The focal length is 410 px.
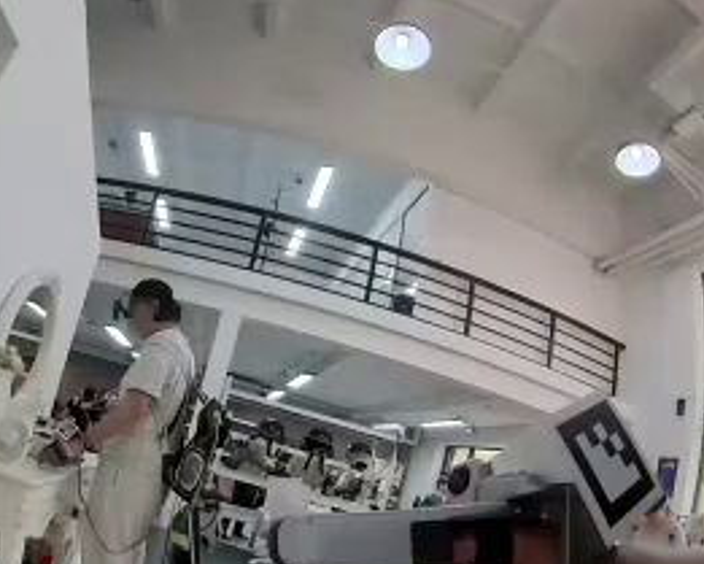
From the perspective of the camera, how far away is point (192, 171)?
560.6cm

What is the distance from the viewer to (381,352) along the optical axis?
438.1cm

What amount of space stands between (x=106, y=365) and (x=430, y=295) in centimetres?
418.9

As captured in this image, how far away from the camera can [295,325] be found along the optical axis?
416.7 cm

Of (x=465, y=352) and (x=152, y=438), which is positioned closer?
(x=152, y=438)

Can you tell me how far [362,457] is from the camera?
13.284ft

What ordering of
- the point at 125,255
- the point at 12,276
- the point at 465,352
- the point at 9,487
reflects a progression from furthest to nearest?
the point at 465,352 > the point at 125,255 > the point at 12,276 > the point at 9,487

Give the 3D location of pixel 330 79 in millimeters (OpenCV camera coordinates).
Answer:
(-131, -2604, 5438)

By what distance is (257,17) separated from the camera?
540.3cm

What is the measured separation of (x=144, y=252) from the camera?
387.4cm

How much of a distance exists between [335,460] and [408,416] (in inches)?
84.01

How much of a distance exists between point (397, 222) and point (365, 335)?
7.437ft

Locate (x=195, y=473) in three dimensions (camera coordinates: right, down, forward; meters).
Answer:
(-0.535, 0.704, 1.313)

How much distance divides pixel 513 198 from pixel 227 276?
12.829 ft

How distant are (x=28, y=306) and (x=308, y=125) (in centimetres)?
430.6

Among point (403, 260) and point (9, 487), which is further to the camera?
point (403, 260)

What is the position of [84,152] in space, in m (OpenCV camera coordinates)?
(-1.276, -0.750, 1.803)

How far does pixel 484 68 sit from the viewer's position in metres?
5.743

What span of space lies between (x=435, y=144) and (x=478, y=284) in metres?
1.851

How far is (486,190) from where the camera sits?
5.717 meters

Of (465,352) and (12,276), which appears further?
(465,352)

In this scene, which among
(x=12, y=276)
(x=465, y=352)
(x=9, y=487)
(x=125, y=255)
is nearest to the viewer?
(x=9, y=487)

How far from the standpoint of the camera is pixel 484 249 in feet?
18.113
